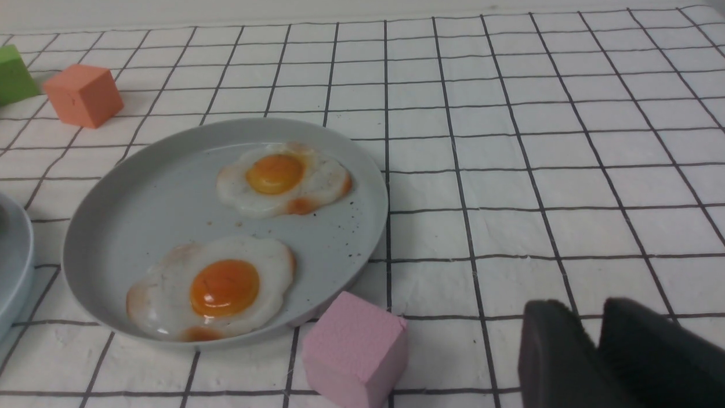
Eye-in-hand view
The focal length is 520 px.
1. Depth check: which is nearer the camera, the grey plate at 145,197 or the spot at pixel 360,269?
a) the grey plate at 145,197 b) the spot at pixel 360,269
b
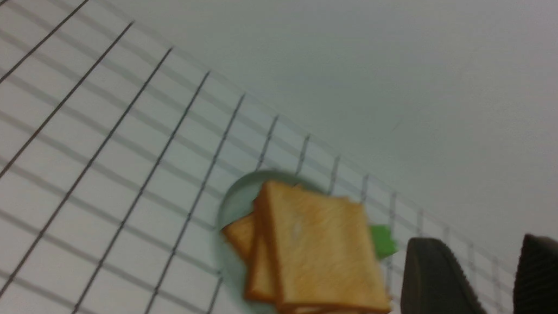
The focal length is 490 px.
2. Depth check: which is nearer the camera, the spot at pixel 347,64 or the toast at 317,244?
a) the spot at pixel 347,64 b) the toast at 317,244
b
